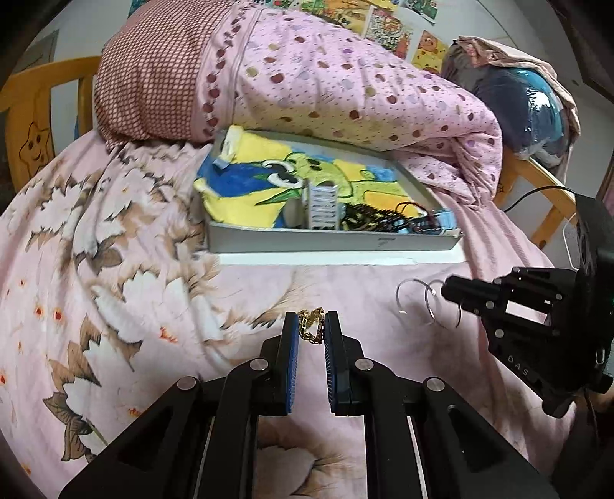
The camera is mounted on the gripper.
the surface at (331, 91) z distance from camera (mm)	293
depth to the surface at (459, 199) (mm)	458
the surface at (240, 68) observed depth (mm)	252
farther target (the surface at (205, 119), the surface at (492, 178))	surface at (492, 178)
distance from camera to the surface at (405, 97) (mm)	307
